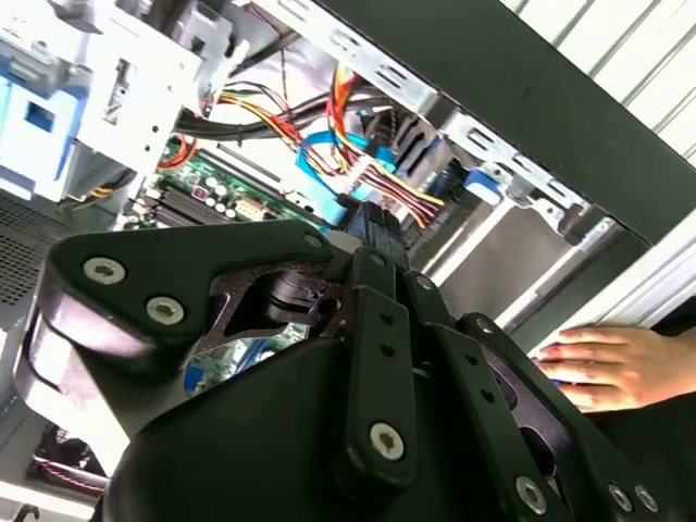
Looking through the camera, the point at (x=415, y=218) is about 0.22 m away.
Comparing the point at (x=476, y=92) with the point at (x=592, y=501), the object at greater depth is the point at (x=476, y=92).
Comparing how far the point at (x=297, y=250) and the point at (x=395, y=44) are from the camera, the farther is the point at (x=395, y=44).
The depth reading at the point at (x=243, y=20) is 0.30 m.
